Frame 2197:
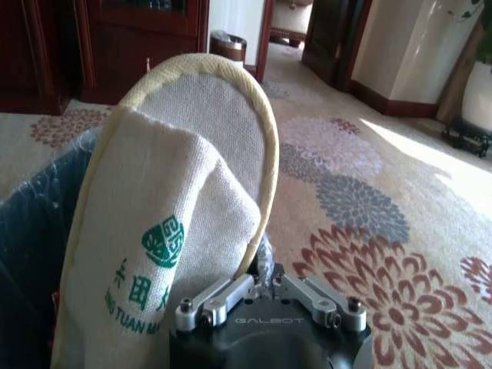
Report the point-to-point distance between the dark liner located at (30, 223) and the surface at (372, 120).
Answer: 1.94 meters
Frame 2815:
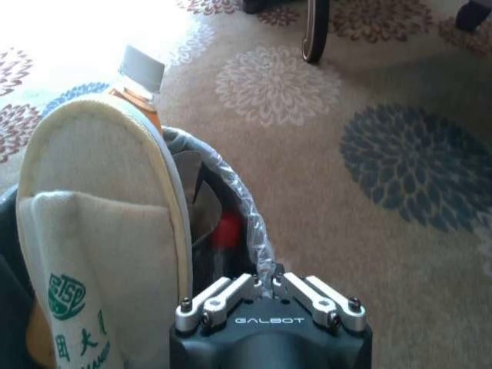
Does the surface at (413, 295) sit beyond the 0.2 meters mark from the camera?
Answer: Yes
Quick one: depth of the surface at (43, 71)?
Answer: 1.04 meters
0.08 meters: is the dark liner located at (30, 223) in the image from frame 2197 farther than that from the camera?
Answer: Yes
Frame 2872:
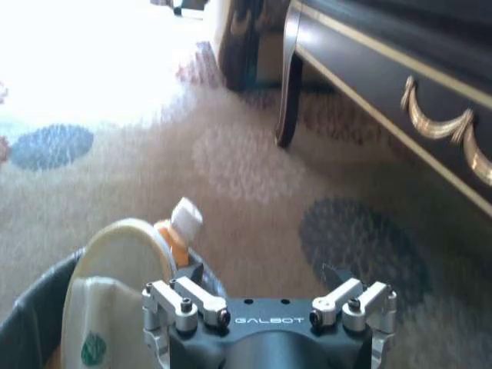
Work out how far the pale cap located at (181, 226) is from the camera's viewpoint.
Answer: 0.26 meters
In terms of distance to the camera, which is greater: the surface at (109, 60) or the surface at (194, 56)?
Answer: The surface at (194, 56)
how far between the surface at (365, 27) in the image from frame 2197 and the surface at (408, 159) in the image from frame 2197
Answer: 1.08 meters
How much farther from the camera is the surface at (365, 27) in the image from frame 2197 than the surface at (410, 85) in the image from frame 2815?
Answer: 1.20 meters
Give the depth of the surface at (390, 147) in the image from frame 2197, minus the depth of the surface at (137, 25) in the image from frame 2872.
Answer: -0.65 meters
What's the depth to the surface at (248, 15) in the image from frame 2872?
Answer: 1.27 meters
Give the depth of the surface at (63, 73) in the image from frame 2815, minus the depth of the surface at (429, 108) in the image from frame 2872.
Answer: 0.59 meters
